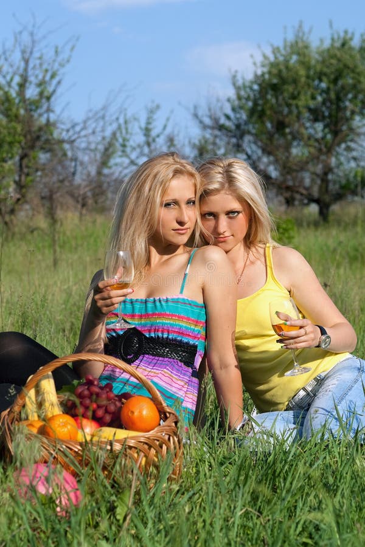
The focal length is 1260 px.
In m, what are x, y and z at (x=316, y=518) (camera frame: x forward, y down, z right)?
(4.23, 0.82, 0.45)

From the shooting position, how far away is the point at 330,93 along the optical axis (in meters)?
37.2

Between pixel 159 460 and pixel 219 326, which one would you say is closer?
pixel 159 460

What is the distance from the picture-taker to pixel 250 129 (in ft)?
130

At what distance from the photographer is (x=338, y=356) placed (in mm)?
6687

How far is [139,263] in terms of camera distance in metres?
6.76

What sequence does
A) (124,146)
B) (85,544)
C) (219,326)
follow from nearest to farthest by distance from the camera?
(85,544) < (219,326) < (124,146)

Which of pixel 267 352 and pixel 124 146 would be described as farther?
pixel 124 146

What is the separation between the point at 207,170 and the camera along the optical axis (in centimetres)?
689

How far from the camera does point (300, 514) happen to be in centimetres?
425

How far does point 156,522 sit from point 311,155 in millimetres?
33821

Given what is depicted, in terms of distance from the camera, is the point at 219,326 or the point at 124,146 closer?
the point at 219,326

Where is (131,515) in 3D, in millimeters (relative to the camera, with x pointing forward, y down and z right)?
(4070, 782, -164)

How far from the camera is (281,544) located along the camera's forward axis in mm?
4066

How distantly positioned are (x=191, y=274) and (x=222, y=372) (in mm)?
541

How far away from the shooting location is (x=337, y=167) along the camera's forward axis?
38.3m

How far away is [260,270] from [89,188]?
21.0m

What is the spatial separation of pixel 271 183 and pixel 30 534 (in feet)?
114

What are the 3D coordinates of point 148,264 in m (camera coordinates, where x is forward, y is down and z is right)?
(6.84, -0.05, -0.19)

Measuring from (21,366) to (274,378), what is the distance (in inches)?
52.2

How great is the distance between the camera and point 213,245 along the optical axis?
6.68 meters

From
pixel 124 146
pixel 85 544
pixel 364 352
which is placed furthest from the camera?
pixel 124 146

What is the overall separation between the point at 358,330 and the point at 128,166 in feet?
86.8
